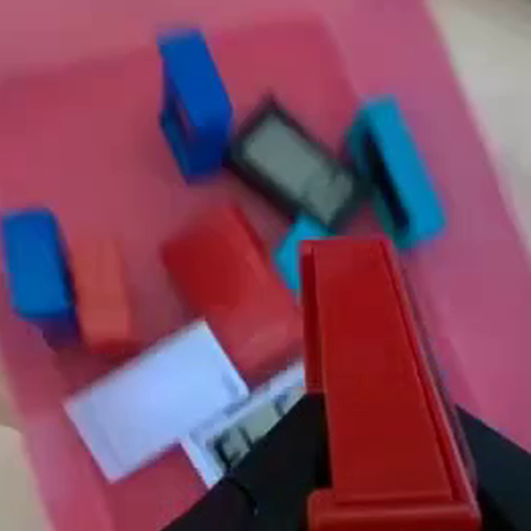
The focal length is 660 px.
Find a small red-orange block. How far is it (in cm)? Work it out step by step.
Location: (102, 287)
Edges: (92, 237), (111, 352)
Size in the image = √((111 − 92)² + (352 − 237)²) = 117 px
Real size ≈ 4.1 cm
Distance from the camera = focal length × real size ÷ size in the image = 660 × 4.1 ÷ 117 = 23.1 cm
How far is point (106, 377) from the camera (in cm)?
26.6
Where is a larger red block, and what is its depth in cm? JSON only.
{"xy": [228, 281], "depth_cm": 25.9}
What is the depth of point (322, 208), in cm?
28.6
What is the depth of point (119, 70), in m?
0.29
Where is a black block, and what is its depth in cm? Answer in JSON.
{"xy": [285, 151], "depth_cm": 28.7}
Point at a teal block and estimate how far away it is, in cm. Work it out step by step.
Location: (393, 171)
Edges: (360, 106), (428, 240)
Size in the image = √((428 − 360)² + (240 − 106)²) = 150 px
Real size ≈ 6.3 cm
Distance from the camera = focal length × real size ÷ size in the image = 660 × 6.3 ÷ 150 = 27.7 cm
